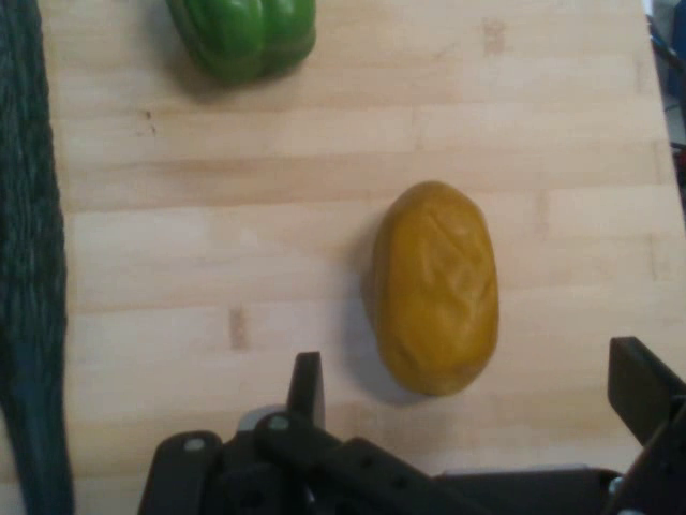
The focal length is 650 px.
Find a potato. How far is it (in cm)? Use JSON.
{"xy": [437, 284], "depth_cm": 26.0}
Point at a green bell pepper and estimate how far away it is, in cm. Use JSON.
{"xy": [243, 34], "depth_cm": 28.3}
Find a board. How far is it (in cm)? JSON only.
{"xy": [214, 215], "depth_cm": 31.3}
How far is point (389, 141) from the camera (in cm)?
32.7
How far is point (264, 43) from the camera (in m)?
0.29
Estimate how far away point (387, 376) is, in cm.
30.4
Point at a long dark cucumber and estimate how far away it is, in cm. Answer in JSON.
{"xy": [28, 268], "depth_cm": 28.5}
